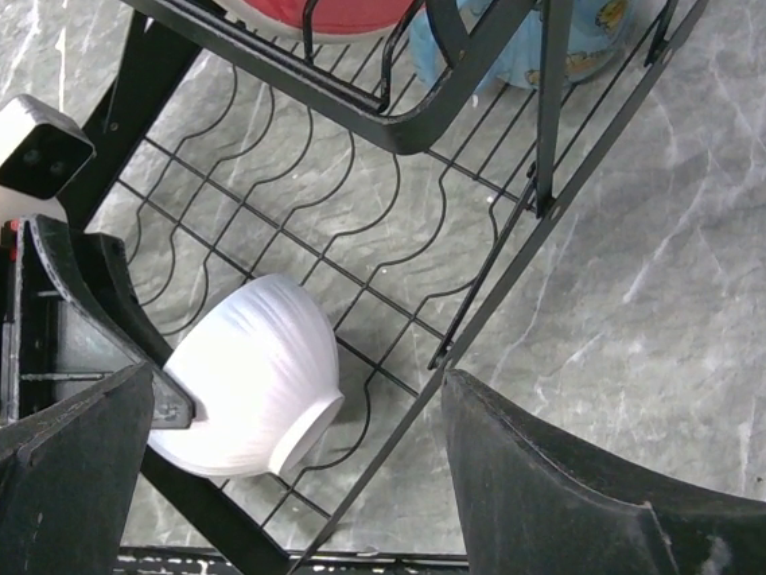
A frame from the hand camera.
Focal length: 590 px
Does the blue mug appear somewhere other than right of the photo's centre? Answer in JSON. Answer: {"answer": "no"}
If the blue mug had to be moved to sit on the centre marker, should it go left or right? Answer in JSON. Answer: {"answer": "left"}
